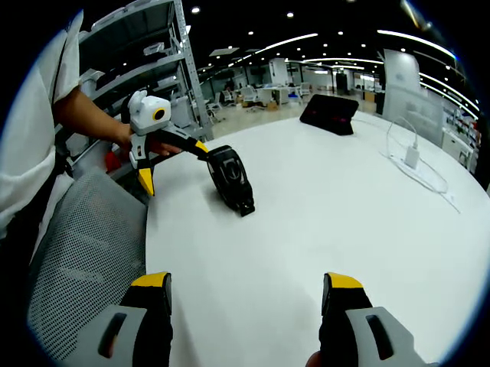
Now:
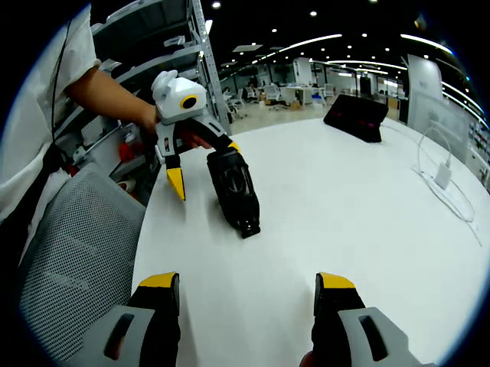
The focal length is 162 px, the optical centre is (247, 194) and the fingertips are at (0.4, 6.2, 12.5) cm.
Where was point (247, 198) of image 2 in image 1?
[242, 184]
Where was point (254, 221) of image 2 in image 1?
[249, 202]
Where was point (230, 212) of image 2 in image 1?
[229, 196]
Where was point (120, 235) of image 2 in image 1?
[127, 231]
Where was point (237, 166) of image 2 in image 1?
[234, 159]
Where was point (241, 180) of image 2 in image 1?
[237, 170]
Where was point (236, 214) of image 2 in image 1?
[233, 198]
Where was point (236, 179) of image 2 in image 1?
[234, 168]
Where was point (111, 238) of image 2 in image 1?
[119, 234]
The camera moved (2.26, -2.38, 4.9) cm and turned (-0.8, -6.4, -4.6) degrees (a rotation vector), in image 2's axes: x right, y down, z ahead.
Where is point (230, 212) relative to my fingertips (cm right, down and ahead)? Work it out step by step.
Same point in image 1: (229, 196)
Lens distortion: small
Without the rotation = (229, 196) rotated by (0.8, 6.4, 4.6) degrees = (247, 193)
Disparity in y = 193 − 212 = -19 px
Pixels from centre = 193 − 194 = -1 px
Depth = (focal length × move down − pixels from centre × move ahead) ÷ disparity = (162 × (-2.38) − (-1) × 4.9) ÷ (-19) = (-385.56 − (-4.9)) ÷ (-19) = -380.66 ÷ (-19) = 20.0 cm
Right of the camera = (x − centre x) × depth ÷ focal length = (230 − 247) × 20.0 ÷ 162 = -2.1 cm
Down from the camera = (y − centre y) × depth ÷ focal length = (212 − 194) × 20.0 ÷ 162 = 2.2 cm
Offset = (right, down, depth) − fingertips = (-2.1, 2.2, 20.0) − (0.4, 6.2, 12.5) = (-2.5, -4.0, 7.5) cm
Between the fingers? no
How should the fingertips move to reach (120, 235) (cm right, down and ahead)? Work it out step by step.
Same point in image 1: (127, 231)
Lens distortion: too large to triangulate
Estimated depth ≈ 21.1 cm
Right of the camera ≈ -22.1 cm
Down from the camera ≈ 7.1 cm
Offset = (right, down, depth) − fingertips = (-22.1, 7.1, 21.1) − (0.4, 6.2, 12.5) = (-22.5, 0.9, 8.6) cm
Between the fingers? no
